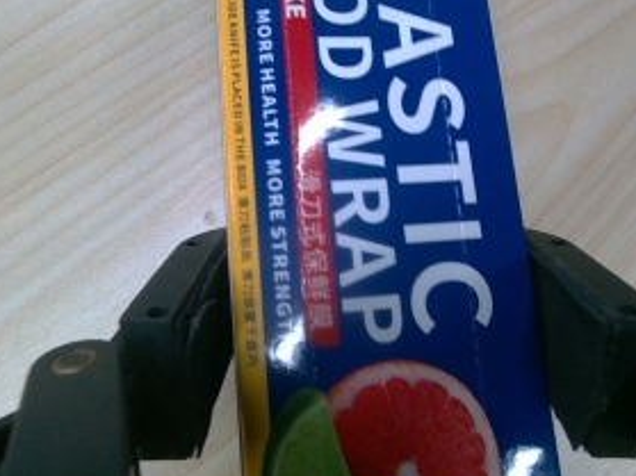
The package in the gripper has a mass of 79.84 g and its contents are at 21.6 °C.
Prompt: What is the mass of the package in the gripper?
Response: 79.84 g

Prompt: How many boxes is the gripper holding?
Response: Just one

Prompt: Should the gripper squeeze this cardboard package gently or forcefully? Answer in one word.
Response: Gently

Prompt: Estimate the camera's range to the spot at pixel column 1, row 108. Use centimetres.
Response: 13.4 cm

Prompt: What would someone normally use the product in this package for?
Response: It is used to cover or wrap food to keep it fresh.

